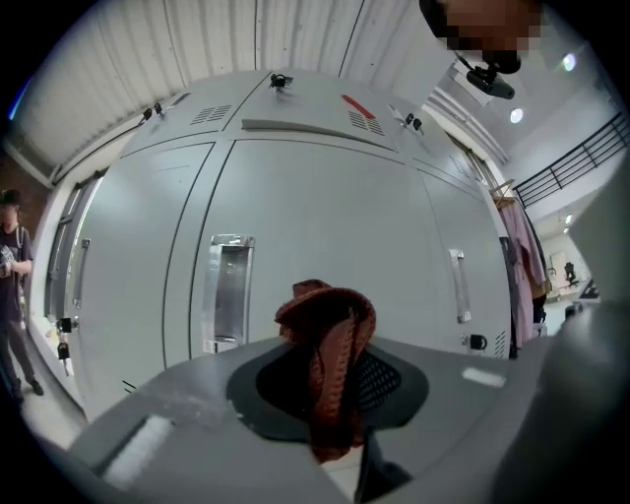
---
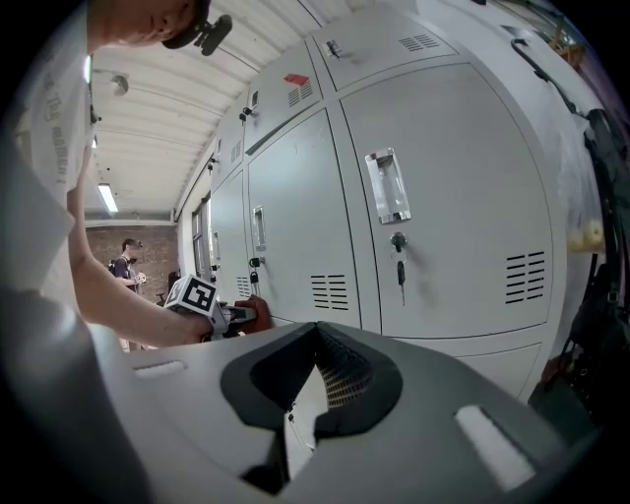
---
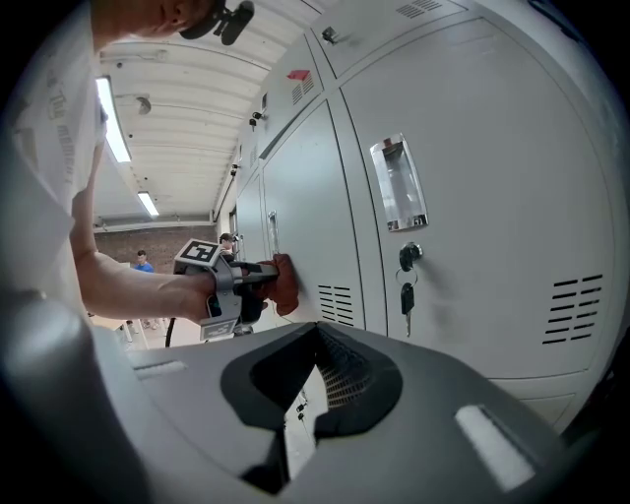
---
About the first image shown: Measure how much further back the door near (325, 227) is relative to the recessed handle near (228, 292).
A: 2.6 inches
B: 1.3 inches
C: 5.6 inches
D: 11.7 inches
B

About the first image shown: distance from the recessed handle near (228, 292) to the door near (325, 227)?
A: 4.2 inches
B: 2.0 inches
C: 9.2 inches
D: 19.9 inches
A

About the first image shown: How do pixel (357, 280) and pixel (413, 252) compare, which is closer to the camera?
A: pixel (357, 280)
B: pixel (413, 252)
A

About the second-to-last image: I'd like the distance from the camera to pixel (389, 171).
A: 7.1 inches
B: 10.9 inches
A

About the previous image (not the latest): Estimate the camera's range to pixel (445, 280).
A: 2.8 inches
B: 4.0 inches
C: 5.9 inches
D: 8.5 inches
C

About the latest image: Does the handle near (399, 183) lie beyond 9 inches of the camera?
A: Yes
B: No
B

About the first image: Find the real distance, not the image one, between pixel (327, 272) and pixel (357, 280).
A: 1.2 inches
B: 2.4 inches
A

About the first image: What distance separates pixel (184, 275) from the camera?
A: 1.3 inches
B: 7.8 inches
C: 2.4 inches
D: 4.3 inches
D

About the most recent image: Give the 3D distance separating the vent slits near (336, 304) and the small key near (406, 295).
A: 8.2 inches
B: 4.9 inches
B

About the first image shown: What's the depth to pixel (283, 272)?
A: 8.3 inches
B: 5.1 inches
B

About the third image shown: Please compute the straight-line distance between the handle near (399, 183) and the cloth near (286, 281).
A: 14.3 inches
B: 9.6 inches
B

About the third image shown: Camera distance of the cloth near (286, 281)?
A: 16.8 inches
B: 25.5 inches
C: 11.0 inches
C

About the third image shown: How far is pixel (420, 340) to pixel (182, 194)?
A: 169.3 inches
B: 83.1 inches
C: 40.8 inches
A

